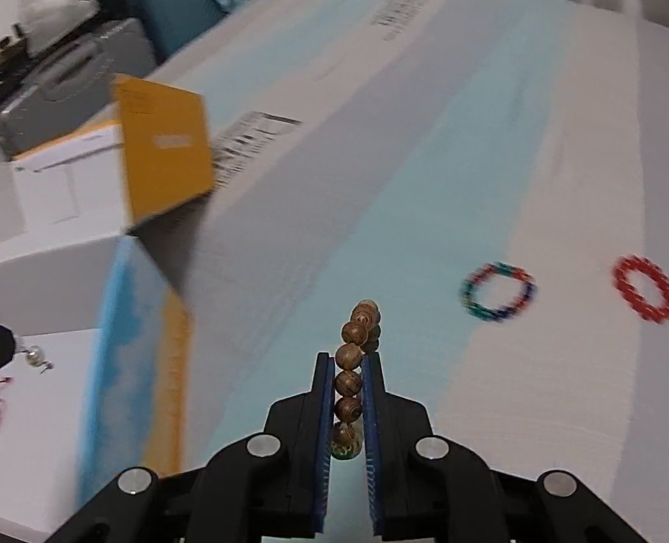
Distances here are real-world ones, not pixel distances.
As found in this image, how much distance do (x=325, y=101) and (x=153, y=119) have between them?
0.35m

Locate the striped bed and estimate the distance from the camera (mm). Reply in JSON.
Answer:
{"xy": [574, 150], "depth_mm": 462}

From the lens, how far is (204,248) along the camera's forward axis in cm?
43.8

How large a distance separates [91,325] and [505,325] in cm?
41.1

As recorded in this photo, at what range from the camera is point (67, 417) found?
1.087 ft

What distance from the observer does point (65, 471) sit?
29.7 centimetres

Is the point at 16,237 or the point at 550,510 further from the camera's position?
the point at 16,237

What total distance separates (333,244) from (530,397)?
237mm

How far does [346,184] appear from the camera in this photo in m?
0.47

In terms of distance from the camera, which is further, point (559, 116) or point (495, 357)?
point (559, 116)

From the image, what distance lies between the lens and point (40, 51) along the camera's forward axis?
707 mm

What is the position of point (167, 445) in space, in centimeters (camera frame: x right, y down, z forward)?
(-13.3, 13.7, 28.5)

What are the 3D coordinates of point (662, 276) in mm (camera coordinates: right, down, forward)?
(337, 6, 326)

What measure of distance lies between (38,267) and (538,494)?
40.3 cm

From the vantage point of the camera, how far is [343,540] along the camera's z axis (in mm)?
244

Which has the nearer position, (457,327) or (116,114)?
(116,114)

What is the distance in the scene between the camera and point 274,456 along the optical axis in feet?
0.24

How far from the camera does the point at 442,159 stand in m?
0.48
